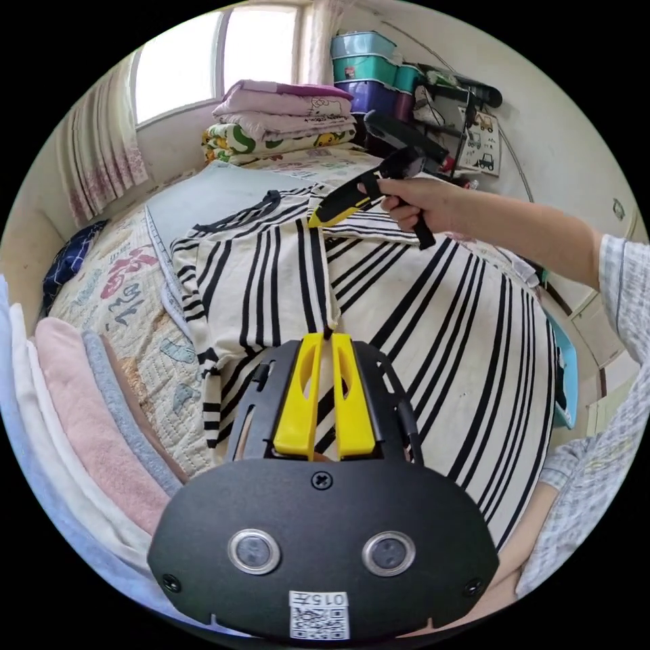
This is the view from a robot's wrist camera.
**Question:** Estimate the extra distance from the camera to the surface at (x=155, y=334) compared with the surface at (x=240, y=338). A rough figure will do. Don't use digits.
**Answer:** four centimetres

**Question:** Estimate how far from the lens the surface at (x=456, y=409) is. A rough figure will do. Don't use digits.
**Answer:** seventeen centimetres

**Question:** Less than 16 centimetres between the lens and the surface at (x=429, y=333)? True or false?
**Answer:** false

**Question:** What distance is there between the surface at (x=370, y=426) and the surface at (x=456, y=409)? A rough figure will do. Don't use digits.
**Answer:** seventeen centimetres

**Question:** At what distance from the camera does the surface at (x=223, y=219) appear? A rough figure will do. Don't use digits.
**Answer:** thirty-eight centimetres

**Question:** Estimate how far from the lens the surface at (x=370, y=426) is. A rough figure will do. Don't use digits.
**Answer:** seven centimetres

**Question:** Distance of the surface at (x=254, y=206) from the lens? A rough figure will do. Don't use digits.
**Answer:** forty-one centimetres

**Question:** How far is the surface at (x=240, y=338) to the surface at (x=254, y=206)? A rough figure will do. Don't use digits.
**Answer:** thirty-nine centimetres

